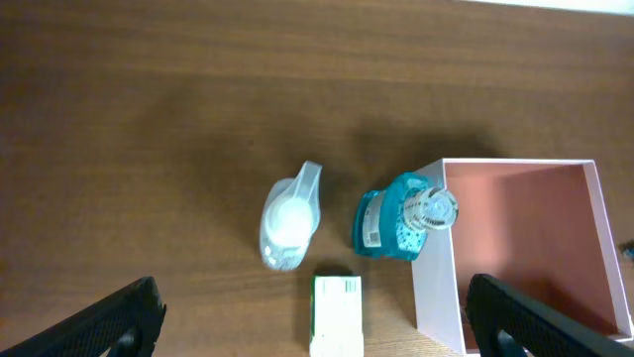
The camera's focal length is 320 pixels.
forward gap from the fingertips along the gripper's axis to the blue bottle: 14.9 cm
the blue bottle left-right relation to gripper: right
